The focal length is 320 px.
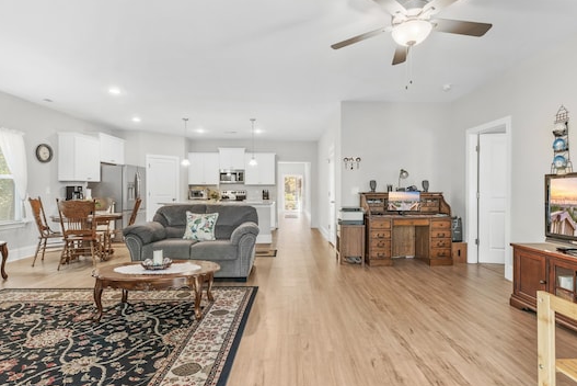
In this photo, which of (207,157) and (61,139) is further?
(207,157)

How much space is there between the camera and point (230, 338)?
2.53 metres

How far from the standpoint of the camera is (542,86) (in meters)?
3.64

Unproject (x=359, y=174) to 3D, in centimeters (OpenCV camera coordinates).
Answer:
(128, -32, 563)

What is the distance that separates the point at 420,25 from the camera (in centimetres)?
222

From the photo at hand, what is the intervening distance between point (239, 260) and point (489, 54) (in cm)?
394

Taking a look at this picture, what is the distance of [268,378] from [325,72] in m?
3.64

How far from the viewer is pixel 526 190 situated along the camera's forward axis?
389 centimetres

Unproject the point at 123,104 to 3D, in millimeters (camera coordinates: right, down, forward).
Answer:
(-3056, -1631, 5906)

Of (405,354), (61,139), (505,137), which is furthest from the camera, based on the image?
(61,139)

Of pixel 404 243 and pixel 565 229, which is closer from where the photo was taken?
pixel 565 229

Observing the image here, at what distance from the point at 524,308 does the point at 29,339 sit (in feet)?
14.7

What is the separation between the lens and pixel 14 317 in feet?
9.81

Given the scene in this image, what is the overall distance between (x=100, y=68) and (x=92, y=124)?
13.1 ft

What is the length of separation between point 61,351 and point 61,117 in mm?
5804

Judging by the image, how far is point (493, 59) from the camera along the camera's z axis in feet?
12.7

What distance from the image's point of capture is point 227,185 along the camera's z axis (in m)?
9.73

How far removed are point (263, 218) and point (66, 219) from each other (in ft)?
11.8

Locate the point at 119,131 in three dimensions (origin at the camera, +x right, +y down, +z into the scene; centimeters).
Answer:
(-441, -162, 835)

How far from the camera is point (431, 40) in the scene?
335cm

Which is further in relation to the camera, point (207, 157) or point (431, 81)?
point (207, 157)

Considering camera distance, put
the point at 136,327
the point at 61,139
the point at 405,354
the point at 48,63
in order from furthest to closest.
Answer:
the point at 61,139 > the point at 48,63 > the point at 136,327 > the point at 405,354

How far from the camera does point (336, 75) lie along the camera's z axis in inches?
170
